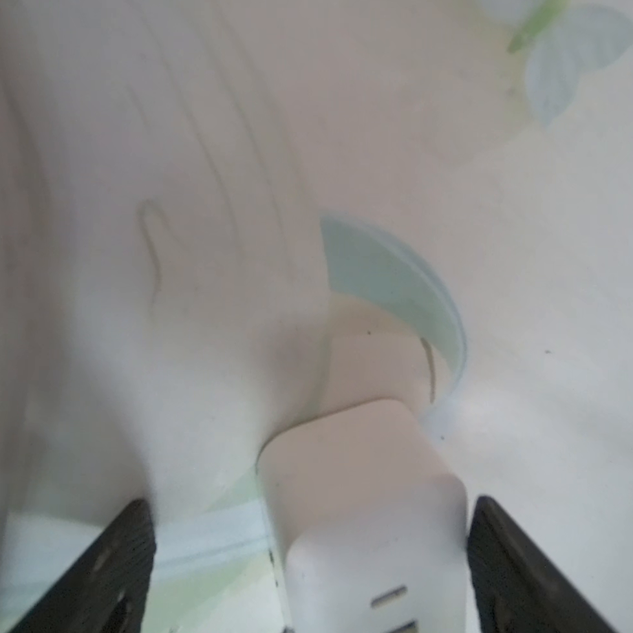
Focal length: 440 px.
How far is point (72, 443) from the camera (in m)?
0.086
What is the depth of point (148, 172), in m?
0.076
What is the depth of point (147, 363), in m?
0.086
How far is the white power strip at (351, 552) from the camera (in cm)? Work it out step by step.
Real size ≈ 3.9 cm
Opposite edges: (279, 567), (465, 531)
Apparent size = √((465 − 279)² + (567 − 531)²) = 189 px
Distance from the camera = focal length × real size ÷ apparent size = 440 × 3.9 ÷ 189 = 9.1 cm
